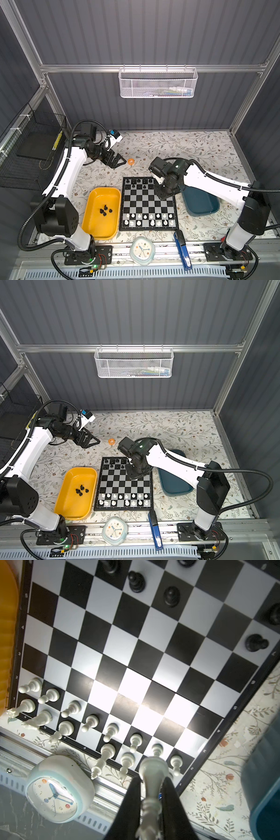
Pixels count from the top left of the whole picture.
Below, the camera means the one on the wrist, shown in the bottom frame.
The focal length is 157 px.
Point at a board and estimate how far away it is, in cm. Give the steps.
Pixel: (137, 662)
Edge pixels: (14, 656), (263, 680)
Span in pixels = sqrt((263 - 14)^2 + (680 - 656)^2) = 250 px
Actual span: about 29.5 cm
Depth = focal length * actual span / span in pixels = 157 * 29.5 / 250 = 18.5 cm
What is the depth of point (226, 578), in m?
0.14
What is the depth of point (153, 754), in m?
0.21
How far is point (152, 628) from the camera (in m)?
0.17
